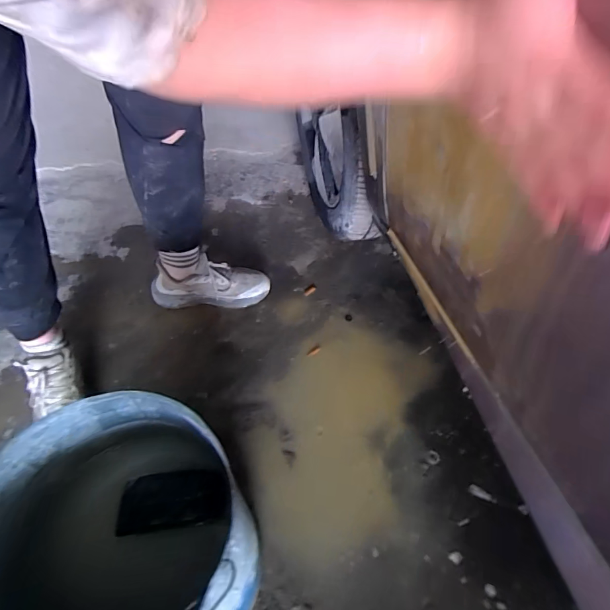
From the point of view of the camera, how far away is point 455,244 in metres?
0.404

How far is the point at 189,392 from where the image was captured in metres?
0.845

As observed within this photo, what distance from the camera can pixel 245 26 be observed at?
11.06 inches

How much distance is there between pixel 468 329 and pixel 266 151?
1229mm

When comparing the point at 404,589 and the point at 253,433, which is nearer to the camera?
the point at 404,589

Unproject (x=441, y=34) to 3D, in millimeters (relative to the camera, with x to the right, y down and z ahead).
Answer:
(88, -175, 246)

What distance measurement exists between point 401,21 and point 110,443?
1.812ft

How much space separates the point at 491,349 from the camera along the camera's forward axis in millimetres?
395

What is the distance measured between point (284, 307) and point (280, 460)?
1.240 ft

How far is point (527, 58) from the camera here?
0.214 metres

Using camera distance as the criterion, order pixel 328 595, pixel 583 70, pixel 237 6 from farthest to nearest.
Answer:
pixel 328 595, pixel 237 6, pixel 583 70

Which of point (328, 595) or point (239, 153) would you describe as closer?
point (328, 595)

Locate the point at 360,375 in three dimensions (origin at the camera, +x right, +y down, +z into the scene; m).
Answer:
(0.126, 0.159, 0.862)

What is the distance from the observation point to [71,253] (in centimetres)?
112.7

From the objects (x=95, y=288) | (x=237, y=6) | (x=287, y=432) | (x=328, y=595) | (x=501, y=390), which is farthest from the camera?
(x=95, y=288)

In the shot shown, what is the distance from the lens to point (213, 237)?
1.157m

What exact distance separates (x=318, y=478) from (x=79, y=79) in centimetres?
157.2

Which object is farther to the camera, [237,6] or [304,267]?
[304,267]

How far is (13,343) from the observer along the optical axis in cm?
93.0

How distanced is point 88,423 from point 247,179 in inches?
42.54

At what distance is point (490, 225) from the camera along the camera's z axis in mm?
328

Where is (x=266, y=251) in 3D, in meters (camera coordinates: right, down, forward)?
(-0.113, -0.155, 1.111)
